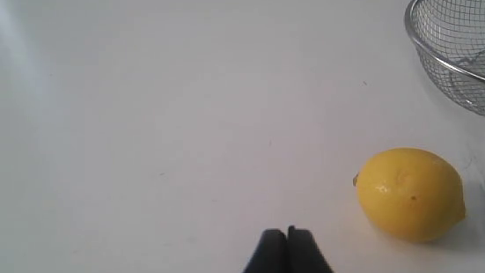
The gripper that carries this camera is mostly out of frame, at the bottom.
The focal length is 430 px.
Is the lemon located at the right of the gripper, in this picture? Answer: Yes
